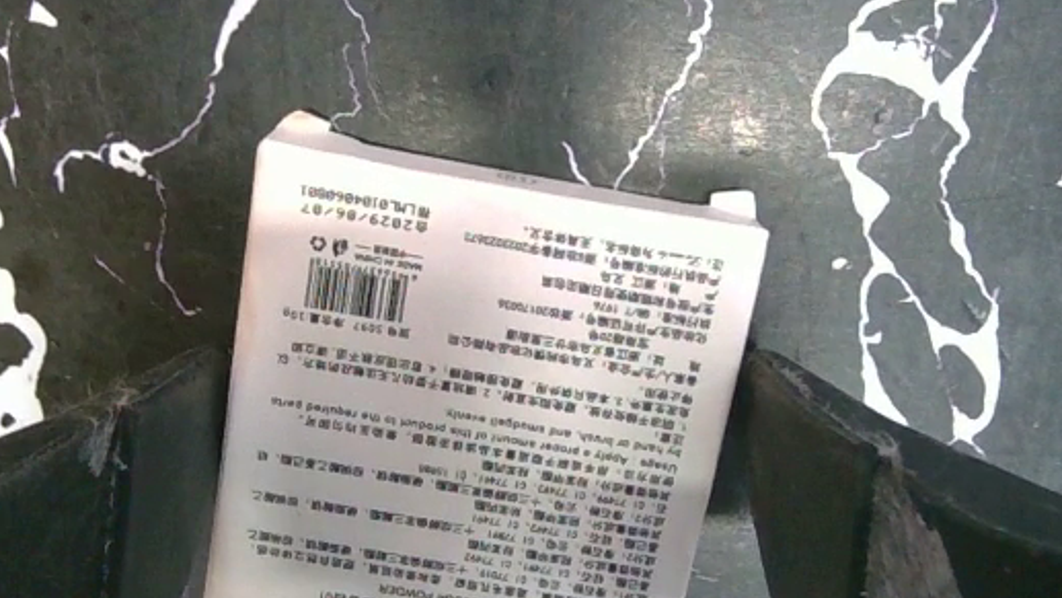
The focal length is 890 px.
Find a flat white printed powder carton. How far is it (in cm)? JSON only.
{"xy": [485, 420], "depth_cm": 13.6}
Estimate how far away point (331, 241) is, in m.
0.132
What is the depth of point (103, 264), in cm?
15.0
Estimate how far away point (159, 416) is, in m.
0.120
